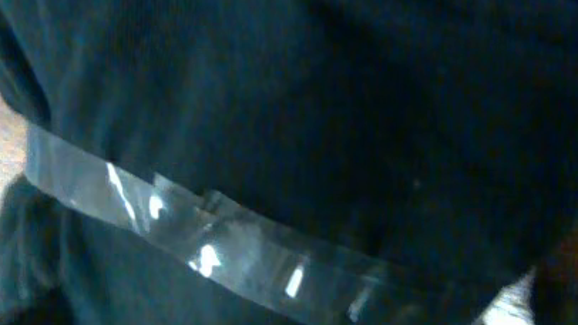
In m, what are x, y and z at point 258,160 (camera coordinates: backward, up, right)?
(-0.076, 0.000, -0.005)

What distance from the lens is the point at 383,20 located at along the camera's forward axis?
0.070 metres

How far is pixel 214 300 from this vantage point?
0.085 metres

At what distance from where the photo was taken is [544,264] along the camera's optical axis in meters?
0.098

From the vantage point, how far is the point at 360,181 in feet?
0.248

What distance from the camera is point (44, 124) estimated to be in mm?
92

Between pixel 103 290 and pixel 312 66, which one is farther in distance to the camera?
pixel 103 290

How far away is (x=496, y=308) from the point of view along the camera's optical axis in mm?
104

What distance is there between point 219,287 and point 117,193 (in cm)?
2.6

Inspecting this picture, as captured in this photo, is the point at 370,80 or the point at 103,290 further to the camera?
the point at 103,290

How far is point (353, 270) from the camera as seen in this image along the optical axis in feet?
0.255

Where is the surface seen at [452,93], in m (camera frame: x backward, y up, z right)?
(-0.072, 0.011, 0.025)

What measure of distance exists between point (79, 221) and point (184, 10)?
49 mm

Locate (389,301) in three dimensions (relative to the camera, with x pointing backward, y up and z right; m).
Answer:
(-0.078, -0.023, 0.017)

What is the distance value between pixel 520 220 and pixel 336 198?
0.098 feet

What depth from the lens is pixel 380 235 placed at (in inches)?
3.04

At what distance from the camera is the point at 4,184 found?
13.9 centimetres

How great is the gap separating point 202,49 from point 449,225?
5.0 centimetres

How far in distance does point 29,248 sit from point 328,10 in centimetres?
8.0

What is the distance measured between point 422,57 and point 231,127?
32 millimetres
